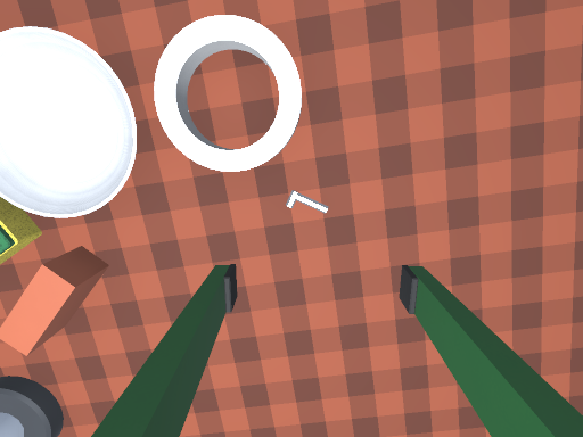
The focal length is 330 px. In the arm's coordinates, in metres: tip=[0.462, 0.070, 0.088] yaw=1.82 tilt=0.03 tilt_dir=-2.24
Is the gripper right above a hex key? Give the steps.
Hex key: at (305, 200)
Where the gripper would land: (310, 211)
Error right in the picture: about -0.005 m
Error up in the picture: about 0.010 m
Picture right, in the arm's axes = (cos(yaw), sin(yaw)) = (cos(1.82), sin(1.82)) = (-0.247, 0.969)
Picture up, in the arm's axes = (-sin(yaw), cos(yaw)) = (-0.969, -0.247)
Move = error right * picture right + error up * picture up = -0.005 * (-0.247, 0.969) + 0.010 * (-0.969, -0.247) = (-0.008, -0.007) m
New position = tip + move = (0.462, 0.070) + (-0.008, -0.007) = (0.454, 0.063) m
Length of the move = sqrt((-0.008)^2 + (-0.007)^2) = 0.011 m
Lined up (within 0.02 m)? 0.011 < 0.02, so yes
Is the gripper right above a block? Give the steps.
Block: at (51, 299)
Where the gripper would land: (310, 211)
Error right in the picture: about -0.202 m
Error up in the picture: about -0.064 m
Picture right, in the arm's axes = (cos(yaw), sin(yaw)) = (cos(1.82), sin(1.82)) = (-0.247, 0.969)
Picture up, in the arm's axes = (-sin(yaw), cos(yaw)) = (-0.969, -0.247)
Move = error right * picture right + error up * picture up = -0.202 * (-0.247, 0.969) + (-0.064) * (-0.969, -0.247) = (0.112, -0.180) m
New position = tip + move = (0.462, 0.070) + (0.112, -0.180) = (0.574, -0.110) m
Length of the move = sqrt(0.112^2 + (-0.180)^2) = 0.212 m
Lined up (within 0.02 m)? 0.212 >= 0.02, so no
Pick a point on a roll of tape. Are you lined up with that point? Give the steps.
Roll of tape: at (181, 73)
Where the gripper would land: (310, 211)
Error right in the picture: about -0.097 m
Error up in the picture: about 0.107 m
Picture right, in the arm's axes = (cos(yaw), sin(yaw)) = (cos(1.82), sin(1.82)) = (-0.247, 0.969)
Picture up, in the arm's axes = (-sin(yaw), cos(yaw)) = (-0.969, -0.247)
Move = error right * picture right + error up * picture up = -0.097 * (-0.247, 0.969) + 0.107 * (-0.969, -0.247) = (-0.080, -0.120) m
New position = tip + move = (0.462, 0.070) + (-0.080, -0.120) = (0.382, -0.050) m
Length of the move = sqrt((-0.080)^2 + (-0.120)^2) = 0.144 m
Lined up (within 0.02 m)? 0.144 >= 0.02, so no
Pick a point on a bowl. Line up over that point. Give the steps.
Bowl: at (60, 124)
Where the gripper would land: (310, 211)
Error right in the picture: about -0.205 m
Error up in the picture: about 0.071 m
Picture right, in the arm's axes = (cos(yaw), sin(yaw)) = (cos(1.82), sin(1.82)) = (-0.247, 0.969)
Picture up, in the arm's axes = (-sin(yaw), cos(yaw)) = (-0.969, -0.247)
Move = error right * picture right + error up * picture up = -0.205 * (-0.247, 0.969) + 0.071 * (-0.969, -0.247) = (-0.018, -0.216) m
New position = tip + move = (0.462, 0.070) + (-0.018, -0.216) = (0.444, -0.146) m
Length of the move = sqrt((-0.018)^2 + (-0.216)^2) = 0.217 m
Already lined up (within 0.02 m)? 0.217 >= 0.02, so no
